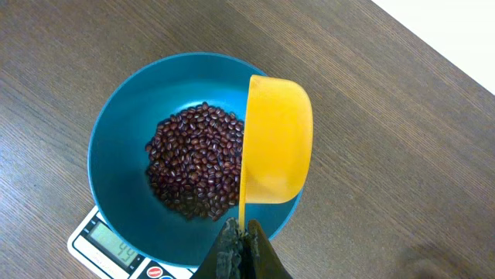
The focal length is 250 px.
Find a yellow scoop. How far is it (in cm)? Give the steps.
Pixel: (279, 113)
Opposite edges: (243, 152), (309, 157)
Apparent size = √((309 − 243)² + (157 − 152)²) = 66 px
Actual size ≈ 2.8 cm
Distance = focal length × actual size / apparent size = 250 × 2.8 / 66 = 10.6 cm
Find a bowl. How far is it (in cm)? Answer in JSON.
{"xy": [189, 78], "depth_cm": 23.5}
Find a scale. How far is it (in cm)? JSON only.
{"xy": [97, 247], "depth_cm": 25.1}
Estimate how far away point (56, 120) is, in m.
0.285
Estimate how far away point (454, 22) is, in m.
0.317
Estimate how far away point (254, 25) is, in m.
0.334
